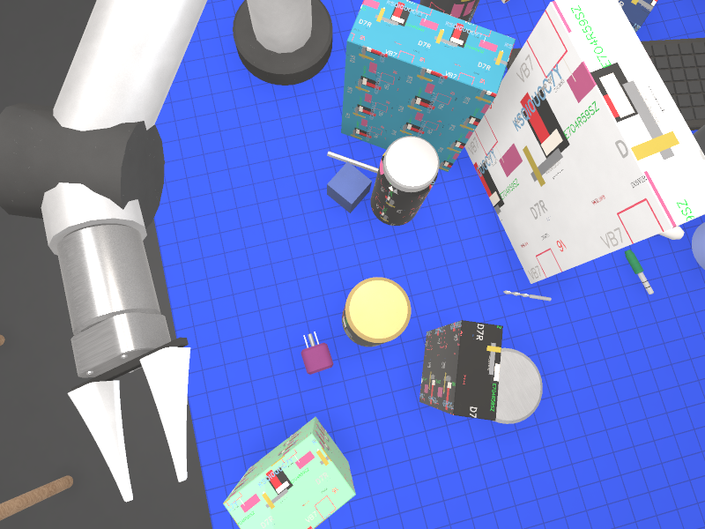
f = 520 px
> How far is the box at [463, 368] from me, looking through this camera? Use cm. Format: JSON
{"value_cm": 46.3}
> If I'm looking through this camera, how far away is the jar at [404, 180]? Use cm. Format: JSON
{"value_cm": 52.4}
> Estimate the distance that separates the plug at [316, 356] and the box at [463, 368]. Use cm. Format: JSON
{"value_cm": 18.9}
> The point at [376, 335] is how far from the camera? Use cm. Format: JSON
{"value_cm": 51.3}
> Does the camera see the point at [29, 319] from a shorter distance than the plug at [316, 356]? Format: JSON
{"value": false}
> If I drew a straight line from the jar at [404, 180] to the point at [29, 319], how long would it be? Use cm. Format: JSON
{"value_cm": 115.6}
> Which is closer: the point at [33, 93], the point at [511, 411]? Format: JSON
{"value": "point at [511, 411]"}
